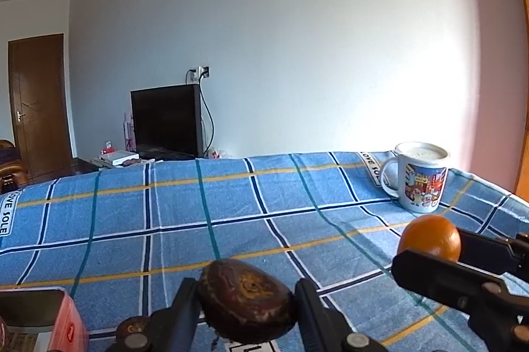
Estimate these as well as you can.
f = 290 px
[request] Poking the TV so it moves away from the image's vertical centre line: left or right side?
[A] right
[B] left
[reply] [A] right
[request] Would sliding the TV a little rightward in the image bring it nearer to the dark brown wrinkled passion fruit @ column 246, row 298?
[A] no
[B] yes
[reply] [B] yes
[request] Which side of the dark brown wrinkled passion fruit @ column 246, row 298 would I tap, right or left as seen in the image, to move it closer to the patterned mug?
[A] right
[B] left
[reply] [B] left
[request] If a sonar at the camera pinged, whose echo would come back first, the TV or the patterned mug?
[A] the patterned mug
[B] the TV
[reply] [A] the patterned mug
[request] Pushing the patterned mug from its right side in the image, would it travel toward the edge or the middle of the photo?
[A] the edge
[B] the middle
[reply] [B] the middle
